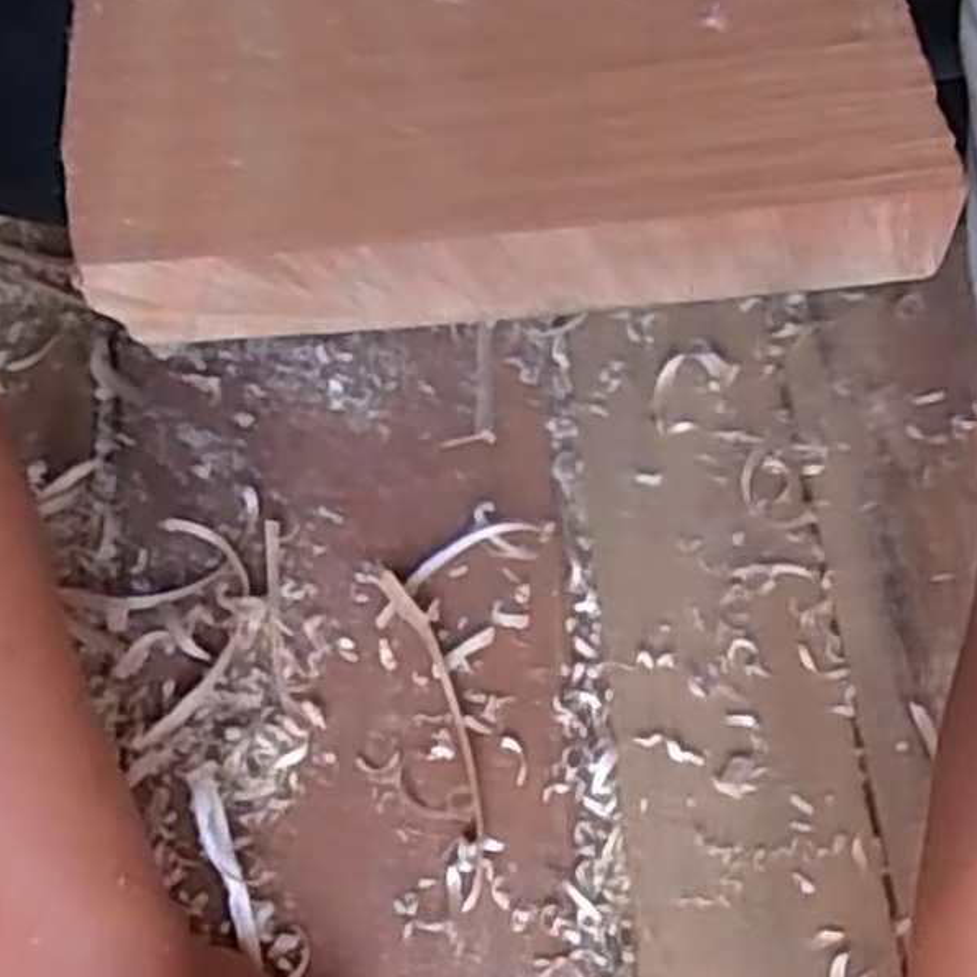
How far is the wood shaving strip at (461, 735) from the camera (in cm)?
42.5
